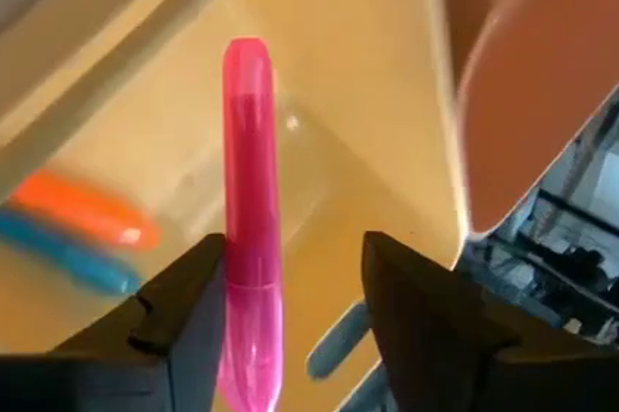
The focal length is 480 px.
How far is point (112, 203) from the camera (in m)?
0.177
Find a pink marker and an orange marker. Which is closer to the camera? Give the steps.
Pink marker: pixel (247, 228), depth ≈ 10.0 cm
Orange marker: pixel (77, 211), depth ≈ 16.5 cm
Compare the depths: 10.0 < 16.5
Answer: pink marker
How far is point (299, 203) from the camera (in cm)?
25.4
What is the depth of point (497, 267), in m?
3.104
